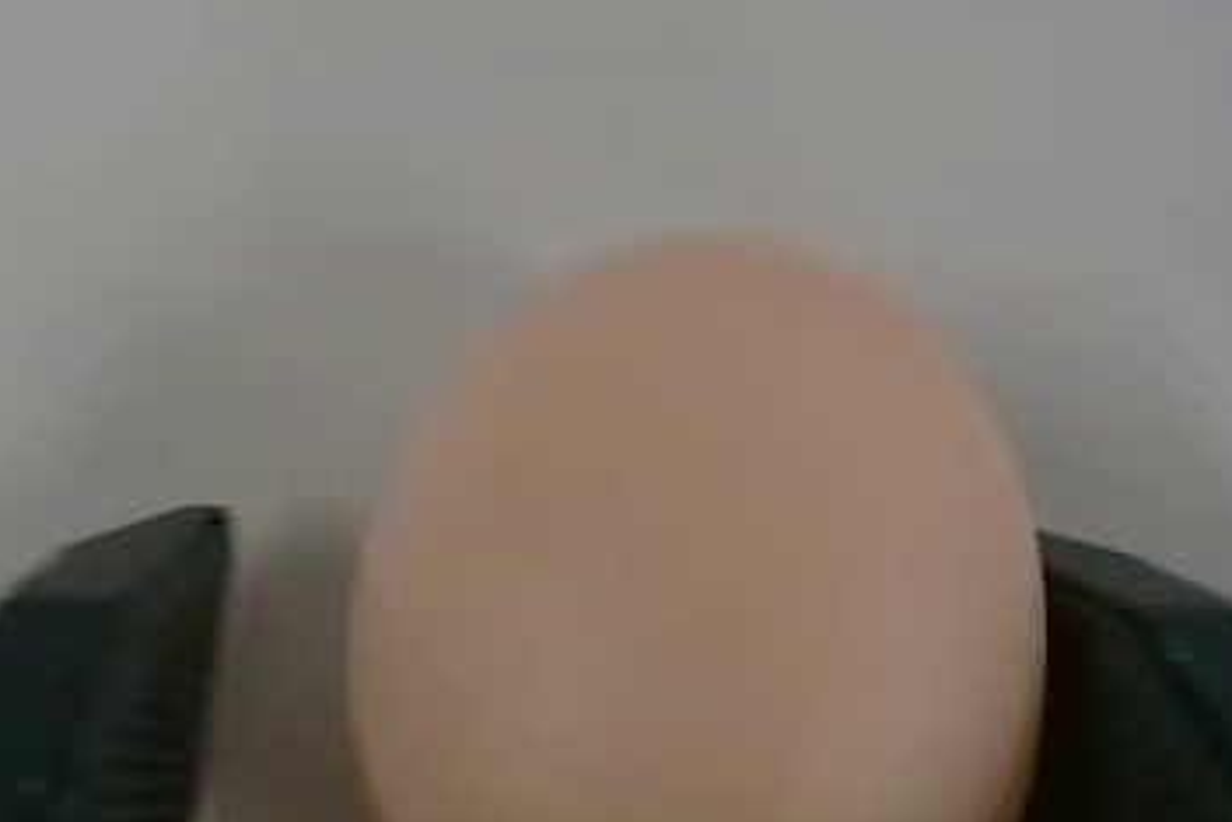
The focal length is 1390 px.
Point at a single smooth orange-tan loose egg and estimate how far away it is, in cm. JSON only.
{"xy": [698, 645], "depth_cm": 7.6}
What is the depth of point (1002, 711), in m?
0.077
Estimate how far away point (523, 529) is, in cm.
8.1
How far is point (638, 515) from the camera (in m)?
0.079
